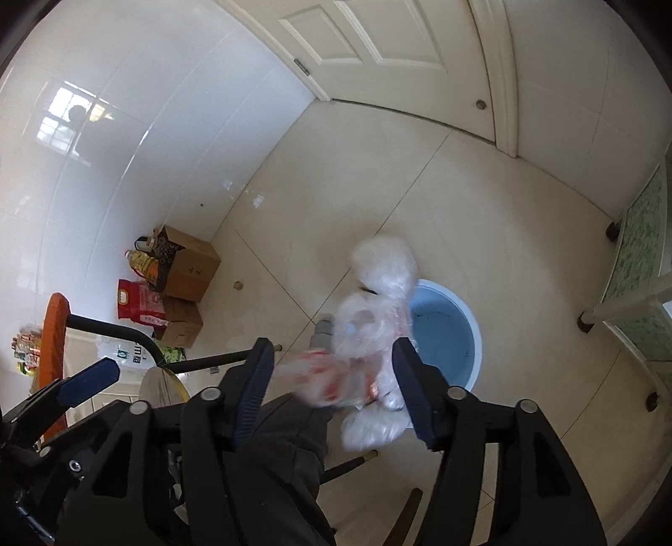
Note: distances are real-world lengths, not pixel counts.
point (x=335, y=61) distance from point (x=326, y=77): 0.155 meters.
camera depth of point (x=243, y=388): 0.082 meters.
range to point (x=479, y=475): 0.042 meters.
